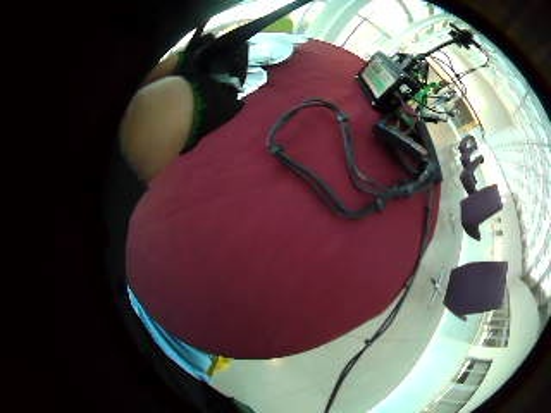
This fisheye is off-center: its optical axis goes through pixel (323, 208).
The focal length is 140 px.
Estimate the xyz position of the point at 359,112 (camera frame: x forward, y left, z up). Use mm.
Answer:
(197, -60, 160)

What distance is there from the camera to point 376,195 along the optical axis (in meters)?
0.167

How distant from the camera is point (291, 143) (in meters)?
0.150

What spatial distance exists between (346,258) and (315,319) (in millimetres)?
86

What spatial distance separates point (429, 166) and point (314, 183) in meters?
0.162

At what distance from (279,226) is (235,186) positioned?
6.1 centimetres

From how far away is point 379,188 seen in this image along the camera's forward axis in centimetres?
17.6

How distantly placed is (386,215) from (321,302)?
143 mm

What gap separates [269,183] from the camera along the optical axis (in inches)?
5.28

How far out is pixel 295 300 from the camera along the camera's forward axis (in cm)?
13.0

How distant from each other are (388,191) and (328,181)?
7.7 centimetres

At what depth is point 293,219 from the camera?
14.0cm

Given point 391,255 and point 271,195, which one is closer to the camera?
point 271,195

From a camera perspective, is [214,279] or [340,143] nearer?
[214,279]

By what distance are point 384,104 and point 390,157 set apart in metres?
0.111

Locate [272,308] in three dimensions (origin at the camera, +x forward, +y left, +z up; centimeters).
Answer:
(11.9, 5.3, -10.7)

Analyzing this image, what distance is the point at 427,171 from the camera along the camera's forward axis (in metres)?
0.155

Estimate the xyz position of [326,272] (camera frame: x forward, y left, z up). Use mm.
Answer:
(143, -4, -70)

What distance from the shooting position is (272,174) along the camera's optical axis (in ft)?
0.448

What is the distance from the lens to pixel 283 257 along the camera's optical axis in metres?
0.131

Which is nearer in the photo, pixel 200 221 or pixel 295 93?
pixel 200 221
